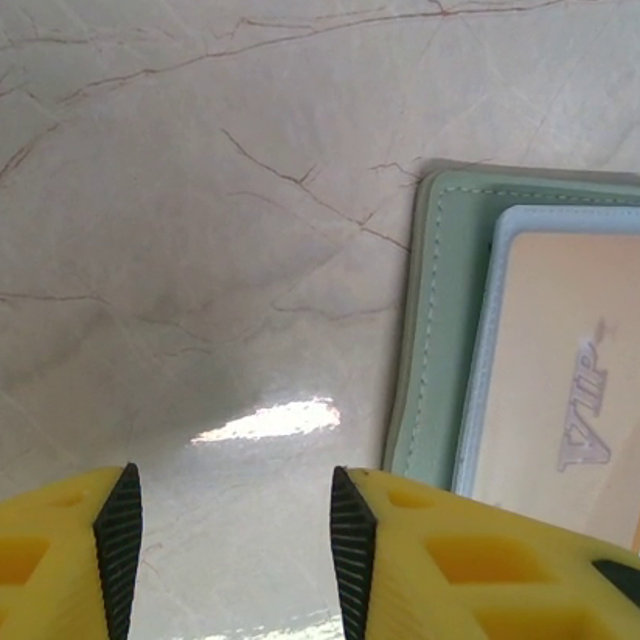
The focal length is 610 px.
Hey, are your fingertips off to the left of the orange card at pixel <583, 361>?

Yes

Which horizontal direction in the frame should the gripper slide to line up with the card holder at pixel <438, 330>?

Right

